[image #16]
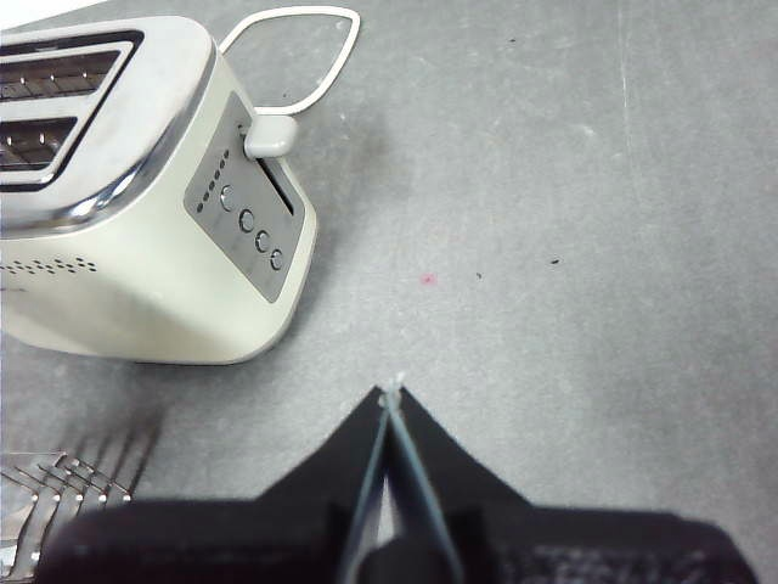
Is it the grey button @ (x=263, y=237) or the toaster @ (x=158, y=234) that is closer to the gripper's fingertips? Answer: the toaster
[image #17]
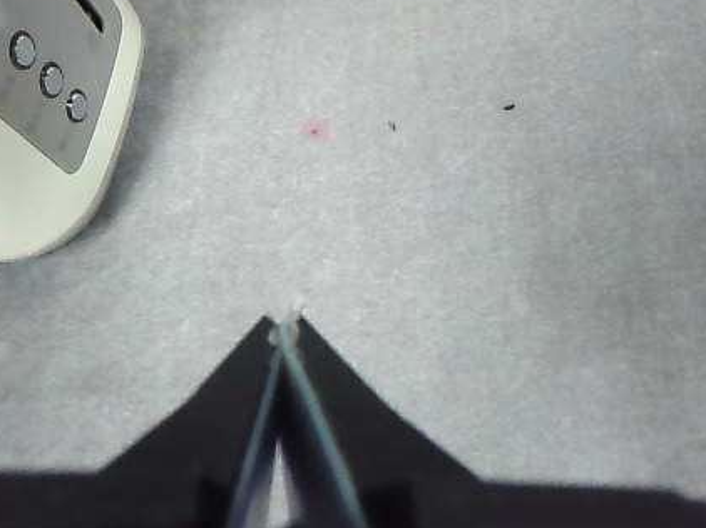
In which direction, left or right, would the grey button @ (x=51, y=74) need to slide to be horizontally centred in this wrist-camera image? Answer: right
